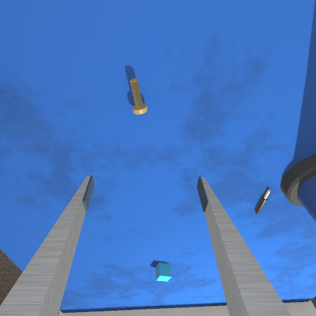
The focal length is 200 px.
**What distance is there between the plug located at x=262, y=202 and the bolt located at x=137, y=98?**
25.0 cm

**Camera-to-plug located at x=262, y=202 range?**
31.1 cm

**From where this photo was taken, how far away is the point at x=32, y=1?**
15.0 cm

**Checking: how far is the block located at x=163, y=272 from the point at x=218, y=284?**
20.3 cm

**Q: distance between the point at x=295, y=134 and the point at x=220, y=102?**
10.7 cm

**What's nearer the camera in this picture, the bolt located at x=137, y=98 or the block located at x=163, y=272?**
the bolt

